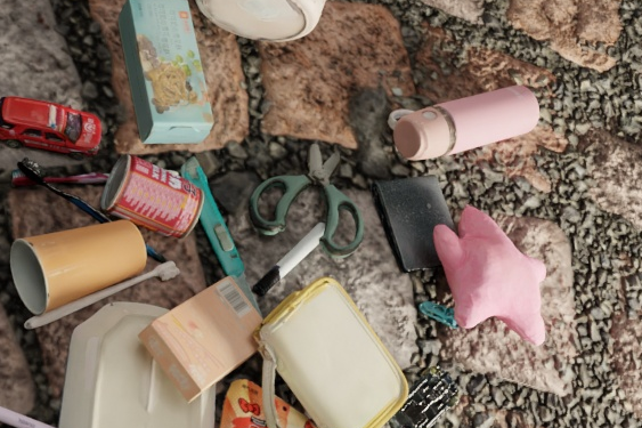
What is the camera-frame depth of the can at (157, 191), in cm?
111.8
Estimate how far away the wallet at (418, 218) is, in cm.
127.1
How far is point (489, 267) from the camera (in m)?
1.206
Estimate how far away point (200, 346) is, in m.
1.056
